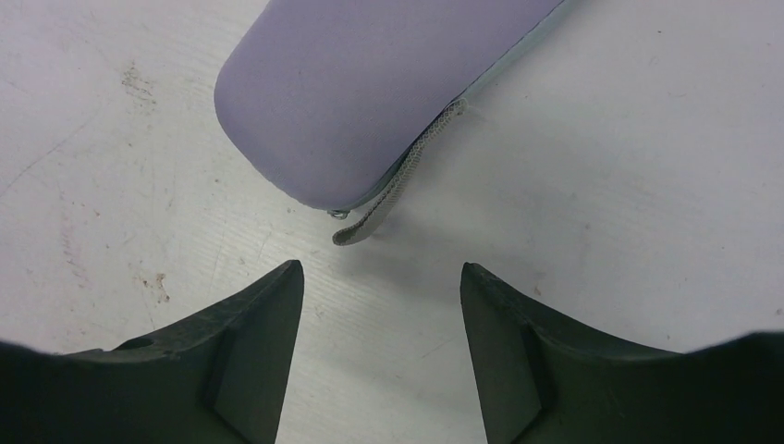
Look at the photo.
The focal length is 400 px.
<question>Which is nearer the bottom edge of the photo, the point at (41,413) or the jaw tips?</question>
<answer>the point at (41,413)</answer>
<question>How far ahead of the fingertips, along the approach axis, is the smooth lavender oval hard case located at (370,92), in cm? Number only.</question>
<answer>2.7</answer>
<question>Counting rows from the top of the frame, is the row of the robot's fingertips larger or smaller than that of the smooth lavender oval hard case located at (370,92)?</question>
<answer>larger</answer>
